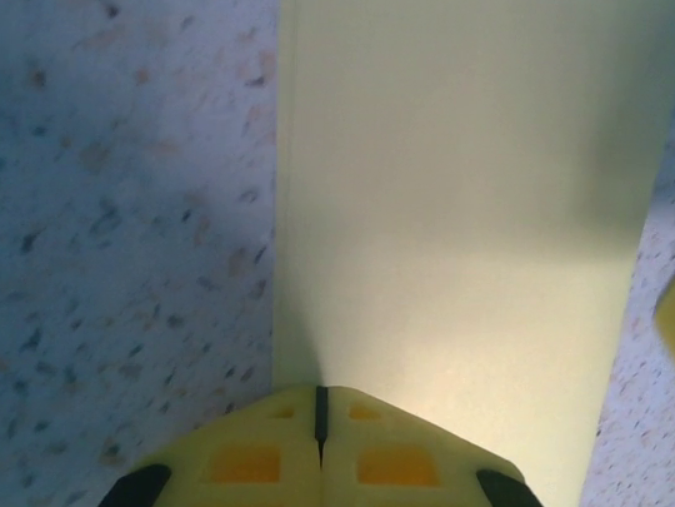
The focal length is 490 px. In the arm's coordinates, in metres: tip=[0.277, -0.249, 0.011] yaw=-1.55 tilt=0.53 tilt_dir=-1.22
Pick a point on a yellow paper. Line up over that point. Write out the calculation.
Yellow paper: at (479, 84)
Spot straight below the gripper: (316, 405)
Gap right in the picture ≈ 0.033 m
Gap up in the picture ≈ 0.059 m
Picture right, in the arm's axes = (cos(yaw), sin(yaw)) = (cos(-1.55), sin(-1.55)) = (0.021, -1.000)
Picture up, in the arm's axes = (-sin(yaw), cos(yaw)) = (1.000, 0.021)
Move = gap right · picture right + gap up · picture up = 0.033 · (0.021, -1.000) + 0.059 · (1.000, 0.021) = (0.060, -0.032) m
New position = tip + move = (0.277, -0.249) + (0.060, -0.032) = (0.337, -0.281) m
Length of the move = √(0.060² + (-0.032)²) = 0.068 m
Lined up before moving (within 0.02 m)? 0.068 ≥ 0.02, so no
